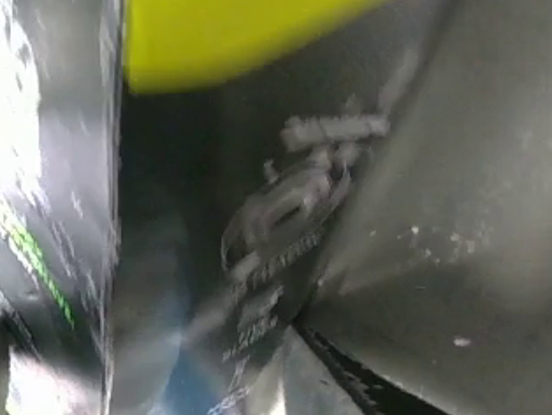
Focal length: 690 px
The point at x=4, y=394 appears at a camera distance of 128 millimeters.
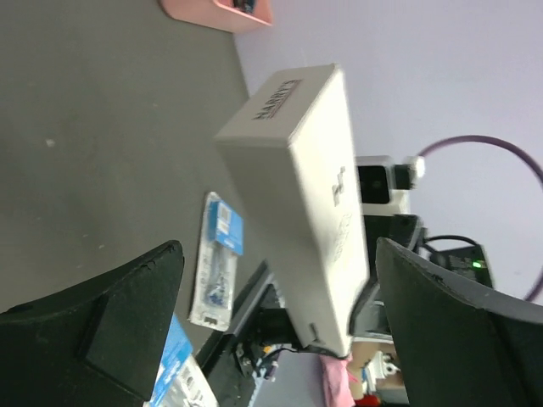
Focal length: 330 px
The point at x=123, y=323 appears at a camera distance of 93 millimeters.
